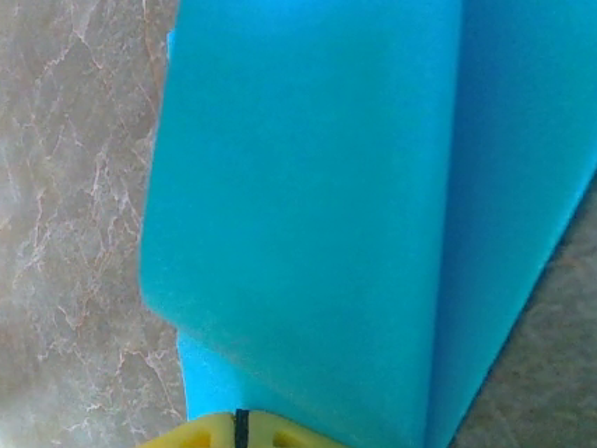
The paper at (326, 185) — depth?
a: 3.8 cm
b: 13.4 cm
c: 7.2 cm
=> c
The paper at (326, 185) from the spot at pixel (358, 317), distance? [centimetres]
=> 1.7 cm.
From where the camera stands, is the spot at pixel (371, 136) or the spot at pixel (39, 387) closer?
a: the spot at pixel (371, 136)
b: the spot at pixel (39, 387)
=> a
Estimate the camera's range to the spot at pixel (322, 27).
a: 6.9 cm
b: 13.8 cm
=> a
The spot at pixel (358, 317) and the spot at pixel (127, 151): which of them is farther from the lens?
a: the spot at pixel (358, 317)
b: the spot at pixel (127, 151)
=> b
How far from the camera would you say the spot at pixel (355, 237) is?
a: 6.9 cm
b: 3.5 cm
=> a
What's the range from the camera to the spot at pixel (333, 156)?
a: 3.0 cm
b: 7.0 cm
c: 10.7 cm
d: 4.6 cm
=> b
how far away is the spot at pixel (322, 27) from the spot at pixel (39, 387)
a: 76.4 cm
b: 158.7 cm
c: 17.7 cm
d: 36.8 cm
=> c
